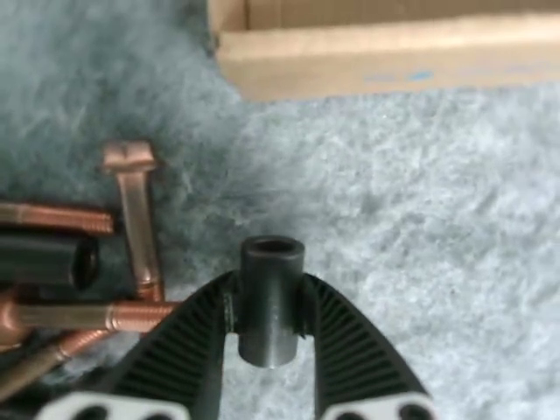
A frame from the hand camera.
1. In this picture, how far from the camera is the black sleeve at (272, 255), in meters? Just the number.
0.105
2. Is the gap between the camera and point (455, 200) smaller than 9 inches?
yes
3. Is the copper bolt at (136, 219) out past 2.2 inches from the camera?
yes
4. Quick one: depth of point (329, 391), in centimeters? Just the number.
8.2
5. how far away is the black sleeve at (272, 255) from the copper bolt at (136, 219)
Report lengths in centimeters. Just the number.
4.9
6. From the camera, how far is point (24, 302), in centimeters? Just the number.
12.8
